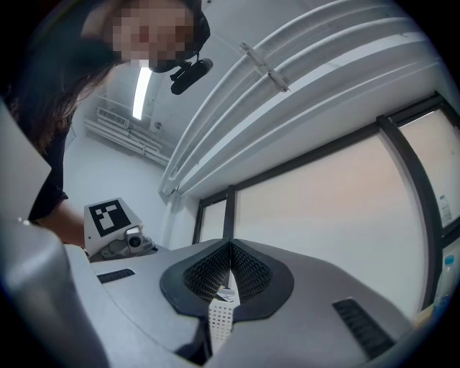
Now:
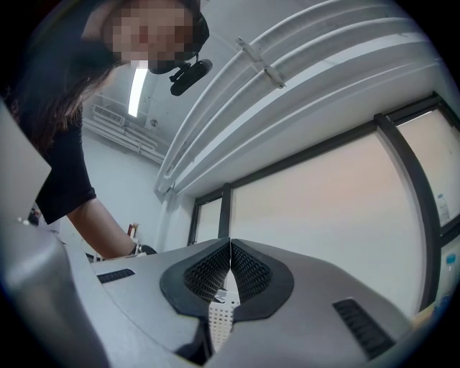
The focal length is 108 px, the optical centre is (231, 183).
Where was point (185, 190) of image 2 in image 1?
[190, 191]
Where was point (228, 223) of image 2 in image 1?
[232, 225]
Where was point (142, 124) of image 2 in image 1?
[146, 127]
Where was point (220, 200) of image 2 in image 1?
[224, 201]
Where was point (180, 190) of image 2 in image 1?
[185, 191]
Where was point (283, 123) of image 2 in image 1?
[287, 126]
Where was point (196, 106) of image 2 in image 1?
[201, 109]
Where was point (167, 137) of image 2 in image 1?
[171, 140]
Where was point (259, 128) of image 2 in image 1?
[263, 131]
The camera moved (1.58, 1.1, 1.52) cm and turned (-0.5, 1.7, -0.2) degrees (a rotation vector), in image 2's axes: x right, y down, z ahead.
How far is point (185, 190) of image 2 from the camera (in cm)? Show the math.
In image 1: (190, 191)
Lens distortion: small
Without the rotation = (190, 191) rotated by (0.5, -1.7, 0.2) degrees = (186, 190)
Parallax in x = 186 - 185 = 1 px, too small to triangulate
Estimated depth: about 180.9 cm
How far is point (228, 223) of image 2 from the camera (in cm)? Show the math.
In image 1: (232, 225)
Lens distortion: small
Without the rotation = (232, 225) rotated by (0.5, -1.7, 0.2) degrees = (229, 224)
Parallax in x = 229 - 228 = 1 px, too small to triangulate
Estimated depth: about 121.2 cm
